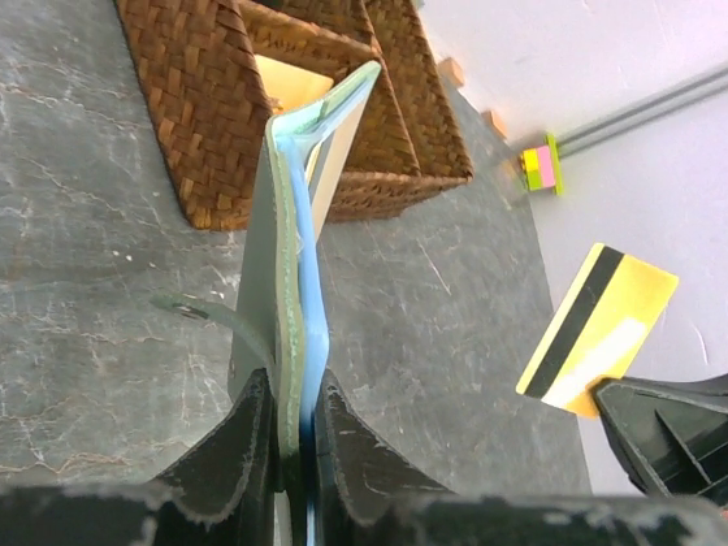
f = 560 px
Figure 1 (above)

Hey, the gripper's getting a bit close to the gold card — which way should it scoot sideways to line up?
Right.
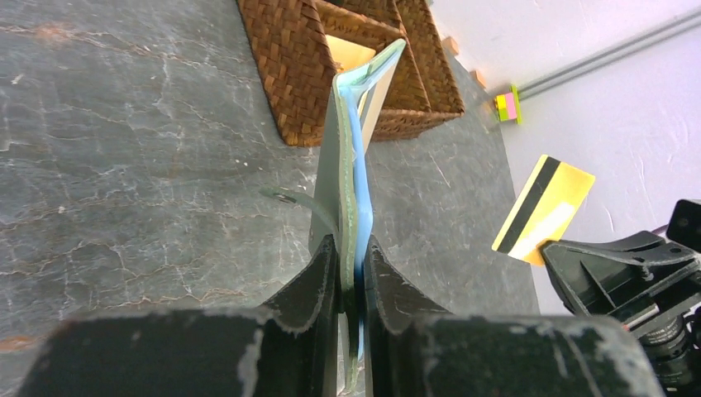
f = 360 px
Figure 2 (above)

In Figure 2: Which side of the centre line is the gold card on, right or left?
Right.
